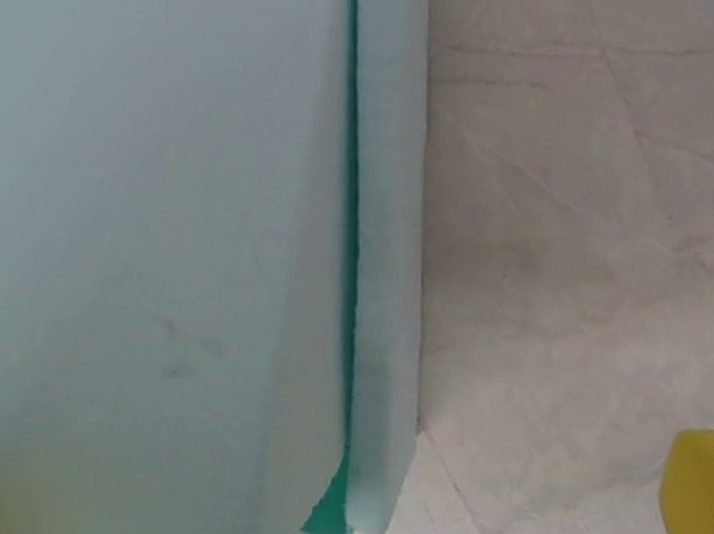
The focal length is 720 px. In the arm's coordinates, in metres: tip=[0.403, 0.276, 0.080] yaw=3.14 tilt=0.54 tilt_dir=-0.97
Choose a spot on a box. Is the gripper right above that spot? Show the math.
Box: pixel (39, 219)
Where the gripper would land: (340, 442)
Error right in the picture: about -0.045 m
Error up in the picture: about 0.032 m
Picture right, in the arm's axes = (cos(yaw), sin(yaw)) = (cos(3.14), sin(3.14)) = (-1.000, 0.002)
Picture up, in the arm's axes = (-sin(yaw), cos(yaw)) = (-0.002, -1.000)
Move = error right * picture right + error up * picture up = -0.045 * (-1.000, 0.002) + 0.032 * (-0.002, -1.000) = (0.045, -0.032) m
Goal = tip + move = (0.403, 0.276) + (0.045, -0.032) = (0.448, 0.244) m
Length of the move = sqrt(0.045^2 + (-0.032)^2) = 0.055 m
Lined up (within 0.02 m)? 0.055 >= 0.02, so no
